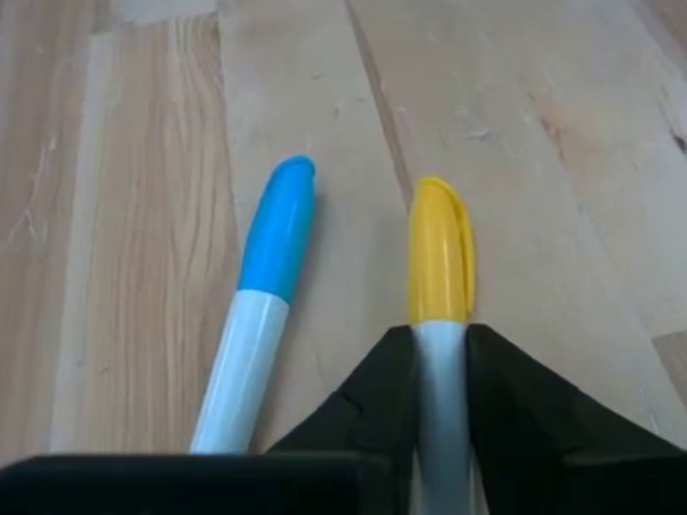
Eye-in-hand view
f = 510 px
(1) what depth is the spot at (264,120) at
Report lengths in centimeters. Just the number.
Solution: 12.5
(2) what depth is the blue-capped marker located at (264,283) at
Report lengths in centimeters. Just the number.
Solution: 10.1
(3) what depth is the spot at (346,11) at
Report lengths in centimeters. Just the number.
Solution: 13.9
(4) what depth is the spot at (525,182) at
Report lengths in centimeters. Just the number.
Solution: 10.8
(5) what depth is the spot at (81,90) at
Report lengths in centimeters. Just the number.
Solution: 13.7
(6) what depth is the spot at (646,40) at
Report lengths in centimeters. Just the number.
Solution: 12.2
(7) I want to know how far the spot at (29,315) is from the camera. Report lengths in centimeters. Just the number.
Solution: 10.9
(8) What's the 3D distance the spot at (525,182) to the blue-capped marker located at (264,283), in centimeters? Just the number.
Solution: 5.9
